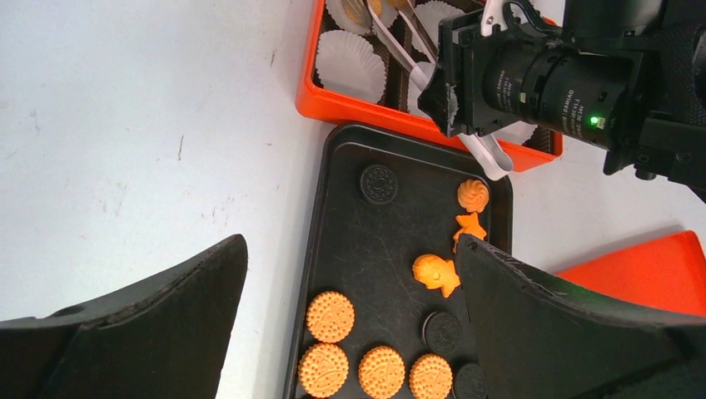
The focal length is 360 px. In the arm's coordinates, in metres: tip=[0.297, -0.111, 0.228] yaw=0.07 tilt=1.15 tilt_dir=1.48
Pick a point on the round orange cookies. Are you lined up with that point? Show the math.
Round orange cookies: pixel (330, 316)
Spot straight below the gripper: (277, 270)
Gap right in the image ~ 0.051 m
Gap up in the image ~ -0.044 m
Image right, in the arm's axes = (cos(yaw), sin(yaw)) = (cos(0.07), sin(0.07)) = (0.998, 0.070)
Image up, in the arm's axes = (-sin(yaw), cos(yaw)) = (-0.070, 0.998)
Move = gap right * image right + gap up * image up = 0.051 * (0.998, 0.070) + (-0.044) * (-0.070, 0.998) = (0.054, -0.040) m
Goal = tip + move = (0.297, -0.111) + (0.054, -0.040) = (0.351, -0.151) m
Distance to move = sqrt(0.054**2 + (-0.040)**2) = 0.067 m
Lined up (within 0.02 m)? 0.067 >= 0.02, so no
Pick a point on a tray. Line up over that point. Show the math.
Tray: pixel (379, 241)
Spot straight below the gripper: (277, 270)
Gap right in the image ~ 0.108 m
Gap up in the image ~ 0.033 m
Image right, in the arm's axes = (cos(yaw), sin(yaw)) = (cos(0.07), sin(0.07)) = (0.998, 0.070)
Image up, in the arm's axes = (-sin(yaw), cos(yaw)) = (-0.070, 0.998)
Move = gap right * image right + gap up * image up = 0.108 * (0.998, 0.070) + 0.033 * (-0.070, 0.998) = (0.105, 0.040) m
Goal = tip + move = (0.297, -0.111) + (0.105, 0.040) = (0.402, -0.071) m
Distance to move = sqrt(0.105**2 + 0.040**2) = 0.112 m
Already lined up (within 0.02 m)? 0.112 >= 0.02, so no
